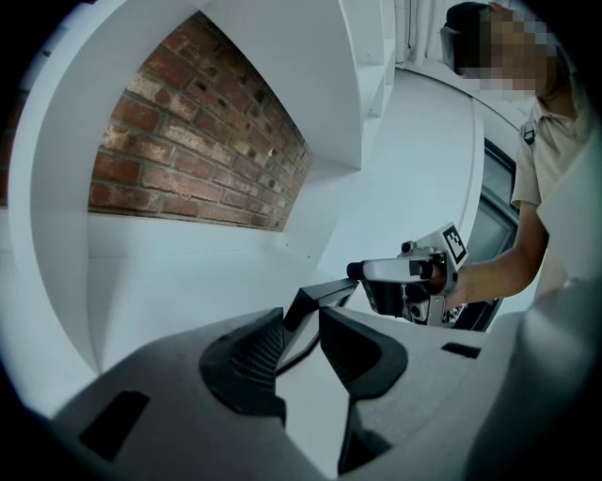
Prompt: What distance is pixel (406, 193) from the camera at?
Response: 20.9 inches.

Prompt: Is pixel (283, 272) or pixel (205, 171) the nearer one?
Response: Pixel (205, 171).

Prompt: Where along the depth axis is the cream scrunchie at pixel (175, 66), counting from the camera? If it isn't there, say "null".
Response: null

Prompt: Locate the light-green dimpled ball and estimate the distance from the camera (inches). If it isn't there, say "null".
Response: null

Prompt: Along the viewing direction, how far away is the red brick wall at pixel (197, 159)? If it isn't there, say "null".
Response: 11.6 inches.

